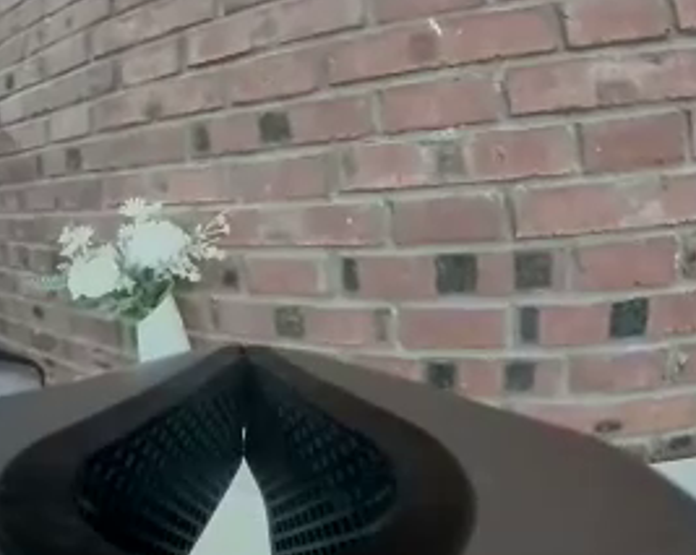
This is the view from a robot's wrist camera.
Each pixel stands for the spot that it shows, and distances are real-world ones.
| the spot at pixel (358,199) → the spot at pixel (66,24) length | 54.0 centimetres. |
| the spot at pixel (488,108) camera distance | 35.6 centimetres. |
| depth reading for the spot at pixel (358,199) | 41.4 centimetres. |
| closer to viewer the spot at pixel (449,89) vs the spot at pixel (79,191) | The spot at pixel (449,89). |
| distance the spot at pixel (488,108) to the spot at pixel (79,191) | 57.9 centimetres. |
